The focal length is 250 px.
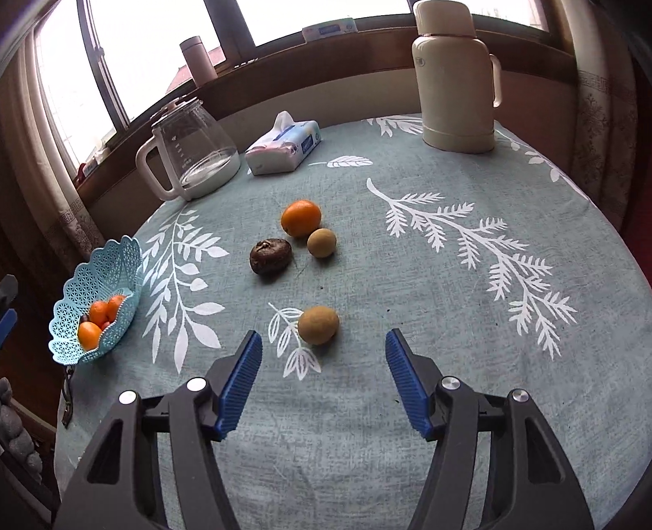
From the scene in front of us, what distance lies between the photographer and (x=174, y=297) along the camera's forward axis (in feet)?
0.84

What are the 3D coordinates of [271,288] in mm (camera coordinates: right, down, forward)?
(-50, 21, 226)

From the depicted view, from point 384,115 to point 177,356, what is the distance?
0.64 m

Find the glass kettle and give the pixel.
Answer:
(191, 150)

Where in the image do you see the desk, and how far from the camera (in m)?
(429, 286), 0.182 m

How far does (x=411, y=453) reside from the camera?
0.11 metres

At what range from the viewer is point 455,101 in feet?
0.87

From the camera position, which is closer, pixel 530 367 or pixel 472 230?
pixel 530 367

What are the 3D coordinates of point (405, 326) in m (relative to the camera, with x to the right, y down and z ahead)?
(0.056, 0.042, 0.166)

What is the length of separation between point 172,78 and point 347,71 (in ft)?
1.97

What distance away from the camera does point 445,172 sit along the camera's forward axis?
10.84 inches

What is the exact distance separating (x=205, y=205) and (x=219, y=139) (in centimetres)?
15.0

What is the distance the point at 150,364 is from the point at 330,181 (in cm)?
30.5

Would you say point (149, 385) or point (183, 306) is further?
point (183, 306)

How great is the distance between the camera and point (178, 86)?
56.5cm

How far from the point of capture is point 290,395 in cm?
15.3

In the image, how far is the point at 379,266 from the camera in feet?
0.68

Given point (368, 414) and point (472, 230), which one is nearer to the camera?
point (368, 414)

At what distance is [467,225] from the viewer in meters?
0.21
